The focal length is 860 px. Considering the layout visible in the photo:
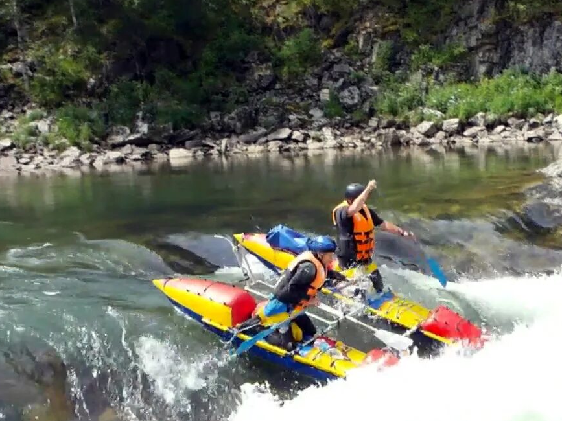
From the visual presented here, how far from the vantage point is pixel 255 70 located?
3195 centimetres

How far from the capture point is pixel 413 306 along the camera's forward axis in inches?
376

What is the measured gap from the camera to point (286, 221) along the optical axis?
1477 centimetres

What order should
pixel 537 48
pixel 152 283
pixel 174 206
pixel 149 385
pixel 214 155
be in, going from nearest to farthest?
pixel 149 385
pixel 152 283
pixel 174 206
pixel 214 155
pixel 537 48

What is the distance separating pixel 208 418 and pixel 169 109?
2150 cm

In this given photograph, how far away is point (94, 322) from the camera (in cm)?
935

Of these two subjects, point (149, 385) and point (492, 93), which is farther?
point (492, 93)

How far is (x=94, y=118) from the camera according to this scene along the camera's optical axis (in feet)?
92.9

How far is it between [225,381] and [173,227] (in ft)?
19.6

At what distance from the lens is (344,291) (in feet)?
31.3

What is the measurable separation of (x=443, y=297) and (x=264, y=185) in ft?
28.8

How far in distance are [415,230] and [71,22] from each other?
843 inches

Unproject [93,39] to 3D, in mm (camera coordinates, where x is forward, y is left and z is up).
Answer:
(30260, 6466, 5910)

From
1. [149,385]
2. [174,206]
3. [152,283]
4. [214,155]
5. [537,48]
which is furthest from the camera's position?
[537,48]

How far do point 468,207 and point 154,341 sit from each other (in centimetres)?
729

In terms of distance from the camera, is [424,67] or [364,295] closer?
[364,295]

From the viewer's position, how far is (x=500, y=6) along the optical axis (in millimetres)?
32717

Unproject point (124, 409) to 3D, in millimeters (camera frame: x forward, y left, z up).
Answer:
(8209, 1483, -1893)

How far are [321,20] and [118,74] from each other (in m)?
8.40

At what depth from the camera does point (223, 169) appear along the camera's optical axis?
2282cm

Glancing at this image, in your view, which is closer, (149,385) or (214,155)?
(149,385)

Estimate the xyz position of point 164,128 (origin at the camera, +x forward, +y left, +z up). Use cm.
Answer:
(2832, 379, 267)

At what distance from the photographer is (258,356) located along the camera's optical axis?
907 centimetres
